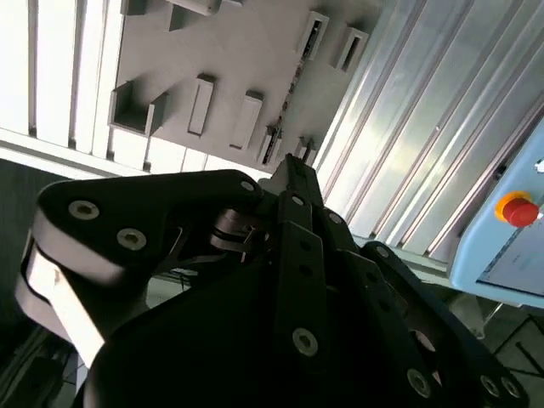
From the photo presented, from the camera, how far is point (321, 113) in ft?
1.09

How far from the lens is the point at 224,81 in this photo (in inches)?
12.44

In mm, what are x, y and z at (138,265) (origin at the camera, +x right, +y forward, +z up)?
(-27, 69, -13)

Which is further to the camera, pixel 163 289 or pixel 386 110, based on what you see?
pixel 163 289

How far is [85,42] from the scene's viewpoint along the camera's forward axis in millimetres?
305

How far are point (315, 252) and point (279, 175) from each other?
7.0 cm

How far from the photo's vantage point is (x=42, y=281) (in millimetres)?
77

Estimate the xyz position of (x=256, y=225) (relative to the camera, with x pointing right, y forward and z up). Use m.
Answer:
(-0.005, 0.111, -0.008)

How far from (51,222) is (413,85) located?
33.6cm

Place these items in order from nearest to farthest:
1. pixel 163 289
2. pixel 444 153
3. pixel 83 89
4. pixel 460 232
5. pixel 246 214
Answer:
pixel 246 214 → pixel 83 89 → pixel 444 153 → pixel 460 232 → pixel 163 289

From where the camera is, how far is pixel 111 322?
0.07m

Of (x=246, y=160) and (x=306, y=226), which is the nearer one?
(x=306, y=226)

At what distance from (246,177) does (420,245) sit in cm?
36.7

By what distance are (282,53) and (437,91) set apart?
0.16 metres

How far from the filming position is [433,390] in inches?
2.63

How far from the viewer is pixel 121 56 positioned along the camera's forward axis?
305 millimetres

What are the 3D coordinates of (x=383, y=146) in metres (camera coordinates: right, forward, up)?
(0.120, 0.356, 0.059)

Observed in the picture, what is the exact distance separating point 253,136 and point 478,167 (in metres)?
0.25

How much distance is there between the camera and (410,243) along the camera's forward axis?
420 millimetres

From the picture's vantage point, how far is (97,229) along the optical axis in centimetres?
7.2

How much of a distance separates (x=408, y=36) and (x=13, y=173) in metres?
1.50

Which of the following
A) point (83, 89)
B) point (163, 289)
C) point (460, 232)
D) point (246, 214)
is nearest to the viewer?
point (246, 214)

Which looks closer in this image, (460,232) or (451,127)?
(451,127)
